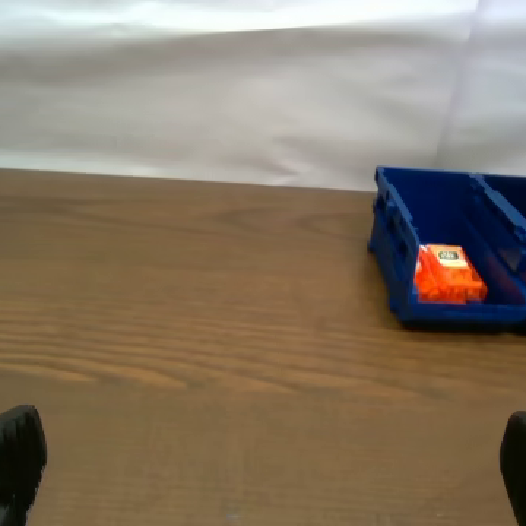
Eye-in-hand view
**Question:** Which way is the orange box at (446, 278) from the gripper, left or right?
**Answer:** right

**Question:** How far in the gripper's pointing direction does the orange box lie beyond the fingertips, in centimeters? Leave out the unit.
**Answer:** 27.2

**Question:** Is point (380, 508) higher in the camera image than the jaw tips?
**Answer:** no

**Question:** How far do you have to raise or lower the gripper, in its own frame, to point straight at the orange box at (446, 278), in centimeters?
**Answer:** down 10.5

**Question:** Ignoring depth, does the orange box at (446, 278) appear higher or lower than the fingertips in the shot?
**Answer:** higher

